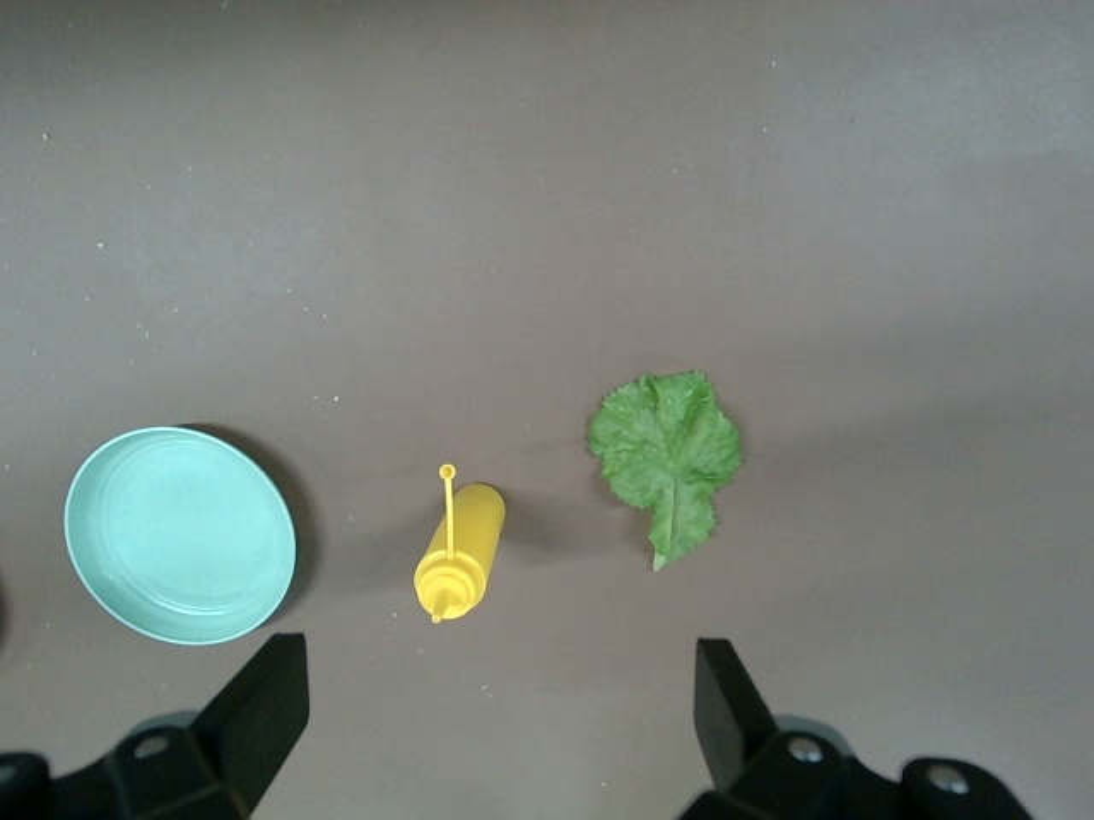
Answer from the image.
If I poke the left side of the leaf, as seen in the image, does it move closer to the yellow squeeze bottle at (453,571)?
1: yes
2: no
2
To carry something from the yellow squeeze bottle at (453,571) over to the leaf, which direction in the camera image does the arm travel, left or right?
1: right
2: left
1
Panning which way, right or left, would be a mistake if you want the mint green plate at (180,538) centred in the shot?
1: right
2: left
1
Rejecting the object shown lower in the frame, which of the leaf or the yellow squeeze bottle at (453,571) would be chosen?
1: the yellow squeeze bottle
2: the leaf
2
